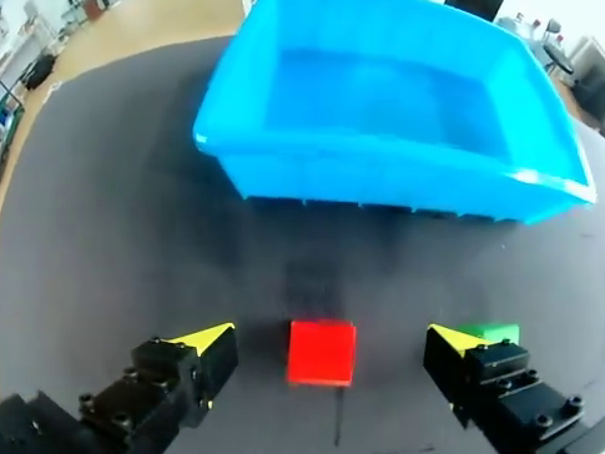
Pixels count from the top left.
Prompt: Say the depth of the spot at (512,160). I need it in m. No need to be exact. Reply in plain English.
Response: Estimated at 0.16 m.

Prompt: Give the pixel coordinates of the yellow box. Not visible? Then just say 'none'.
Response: none

Prompt: How far does the camera sit from the blue box seen at (393,115)? I need it in m. No need to be exact. Reply in plain English. Not visible? Then just say 'none'.
Response: The blue box seen at (393,115) sits about 0.17 m away.

